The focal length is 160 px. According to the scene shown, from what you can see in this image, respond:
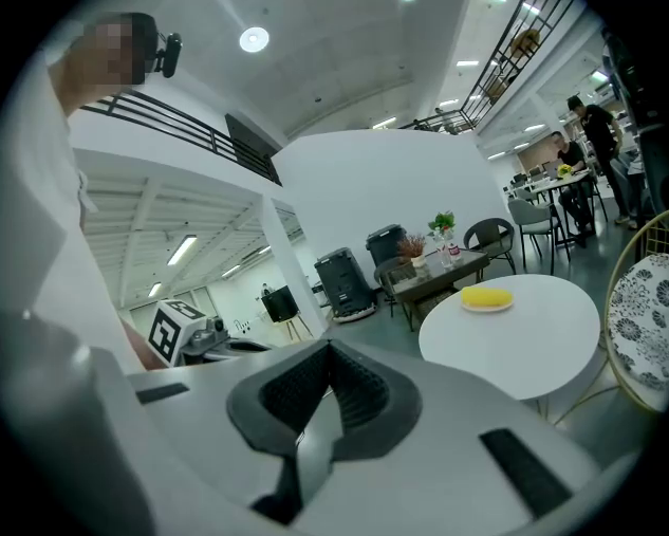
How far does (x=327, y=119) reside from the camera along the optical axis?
15.399 feet

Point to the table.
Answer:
(524,342)

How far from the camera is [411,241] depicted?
114.2cm

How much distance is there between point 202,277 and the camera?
17.062ft

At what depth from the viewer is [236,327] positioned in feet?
17.579

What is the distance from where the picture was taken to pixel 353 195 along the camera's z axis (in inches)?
107.89

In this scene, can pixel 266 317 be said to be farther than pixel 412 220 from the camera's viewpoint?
Yes

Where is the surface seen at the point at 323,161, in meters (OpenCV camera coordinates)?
(-0.208, -2.113, 2.797)

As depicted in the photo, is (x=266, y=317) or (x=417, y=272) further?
(x=266, y=317)

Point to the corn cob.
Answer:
[488,296]

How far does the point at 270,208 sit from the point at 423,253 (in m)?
2.271

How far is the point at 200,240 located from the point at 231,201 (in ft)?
4.479

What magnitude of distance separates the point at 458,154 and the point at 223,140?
427.2cm

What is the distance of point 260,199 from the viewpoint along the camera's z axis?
7.553 feet

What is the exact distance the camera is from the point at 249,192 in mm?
2088

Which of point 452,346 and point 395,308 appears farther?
point 395,308

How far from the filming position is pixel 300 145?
2.866m

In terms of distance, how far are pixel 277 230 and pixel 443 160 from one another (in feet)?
10.512

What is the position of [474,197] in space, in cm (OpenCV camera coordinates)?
(252.7, -127.1, 219.2)
